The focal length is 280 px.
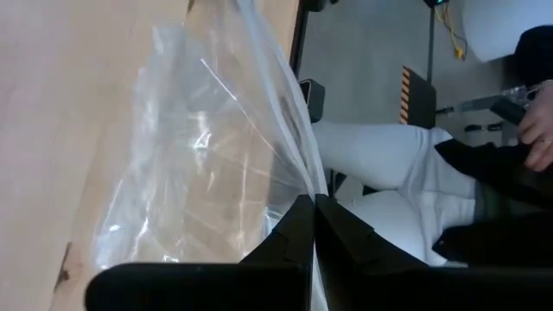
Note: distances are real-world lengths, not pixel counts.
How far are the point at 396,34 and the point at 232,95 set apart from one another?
200.4cm

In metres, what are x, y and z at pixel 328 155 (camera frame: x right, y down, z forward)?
(0.147, -0.010, 0.829)

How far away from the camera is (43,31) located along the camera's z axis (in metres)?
0.225

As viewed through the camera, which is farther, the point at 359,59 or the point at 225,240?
the point at 359,59

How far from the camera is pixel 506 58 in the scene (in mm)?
3237

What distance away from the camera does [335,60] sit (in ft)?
5.070

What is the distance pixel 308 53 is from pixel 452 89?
170.5cm

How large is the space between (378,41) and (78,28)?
6.214 feet

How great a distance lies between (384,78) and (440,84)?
802 millimetres

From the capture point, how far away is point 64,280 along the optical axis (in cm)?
22.1

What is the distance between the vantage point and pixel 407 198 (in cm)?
75.3

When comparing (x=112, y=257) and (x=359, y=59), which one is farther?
(x=359, y=59)

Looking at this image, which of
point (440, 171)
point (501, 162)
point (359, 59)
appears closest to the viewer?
point (501, 162)

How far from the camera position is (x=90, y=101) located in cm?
24.1

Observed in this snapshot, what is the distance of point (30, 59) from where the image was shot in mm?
219

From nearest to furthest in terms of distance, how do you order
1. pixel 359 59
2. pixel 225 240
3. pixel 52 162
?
pixel 52 162
pixel 225 240
pixel 359 59

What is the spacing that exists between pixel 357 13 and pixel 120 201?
1826 millimetres

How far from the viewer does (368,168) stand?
786mm

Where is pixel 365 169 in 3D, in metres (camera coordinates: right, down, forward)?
(0.244, 0.032, 0.793)

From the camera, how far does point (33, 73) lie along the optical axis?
0.719 ft

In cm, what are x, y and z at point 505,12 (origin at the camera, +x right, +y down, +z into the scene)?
(199.1, -128.7, 244.0)

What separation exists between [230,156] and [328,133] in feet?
1.854

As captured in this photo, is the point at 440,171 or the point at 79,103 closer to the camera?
the point at 79,103
